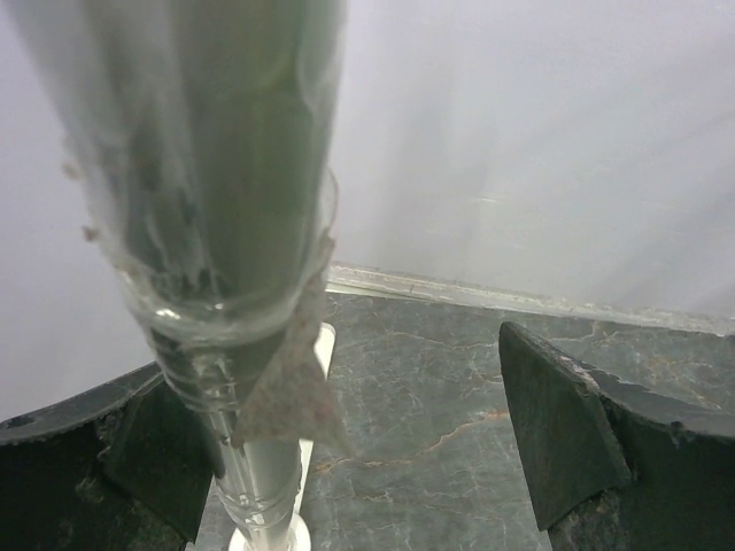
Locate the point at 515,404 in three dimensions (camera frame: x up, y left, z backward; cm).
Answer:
(-3.8, -4.1, -13.1)

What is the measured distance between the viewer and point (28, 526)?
0.199 feet

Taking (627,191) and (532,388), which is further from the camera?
(627,191)

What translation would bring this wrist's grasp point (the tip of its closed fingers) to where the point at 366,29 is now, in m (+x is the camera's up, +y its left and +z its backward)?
(0.176, 0.002, -0.135)

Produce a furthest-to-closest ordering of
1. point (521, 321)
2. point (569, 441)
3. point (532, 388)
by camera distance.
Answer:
point (521, 321), point (532, 388), point (569, 441)

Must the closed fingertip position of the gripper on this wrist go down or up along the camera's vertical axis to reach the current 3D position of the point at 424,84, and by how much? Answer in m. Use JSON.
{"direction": "up", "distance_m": 0.151}

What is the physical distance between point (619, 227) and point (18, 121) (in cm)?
43.9

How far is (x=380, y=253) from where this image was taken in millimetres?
457

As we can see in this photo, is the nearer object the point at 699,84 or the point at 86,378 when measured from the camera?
the point at 699,84

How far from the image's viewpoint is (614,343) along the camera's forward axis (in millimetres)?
469

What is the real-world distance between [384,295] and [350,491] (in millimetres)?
196

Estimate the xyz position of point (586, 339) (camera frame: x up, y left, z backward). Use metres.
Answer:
(-0.068, -0.223, -0.469)

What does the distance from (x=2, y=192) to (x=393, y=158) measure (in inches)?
10.17

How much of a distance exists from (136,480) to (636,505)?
0.088m

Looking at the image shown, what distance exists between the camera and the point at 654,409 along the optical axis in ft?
0.258

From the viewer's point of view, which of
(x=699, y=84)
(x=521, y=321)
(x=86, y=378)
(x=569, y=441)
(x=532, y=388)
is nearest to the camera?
(x=569, y=441)

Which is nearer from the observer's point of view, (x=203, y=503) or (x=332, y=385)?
(x=203, y=503)

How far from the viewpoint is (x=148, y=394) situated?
0.090 metres

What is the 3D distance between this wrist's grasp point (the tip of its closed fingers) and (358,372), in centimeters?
28.6

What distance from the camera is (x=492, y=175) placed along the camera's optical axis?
1.185 feet

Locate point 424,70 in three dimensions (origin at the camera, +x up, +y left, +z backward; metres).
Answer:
(0.138, -0.034, -0.301)

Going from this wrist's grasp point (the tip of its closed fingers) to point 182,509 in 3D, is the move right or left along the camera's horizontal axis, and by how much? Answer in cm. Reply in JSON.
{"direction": "left", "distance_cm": 4.3}

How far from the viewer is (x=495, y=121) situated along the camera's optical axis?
0.323 meters

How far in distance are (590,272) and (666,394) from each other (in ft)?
0.470

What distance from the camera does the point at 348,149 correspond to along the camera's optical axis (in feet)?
1.182

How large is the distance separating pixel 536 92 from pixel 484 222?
0.418 feet

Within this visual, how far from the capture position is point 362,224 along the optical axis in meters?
0.426
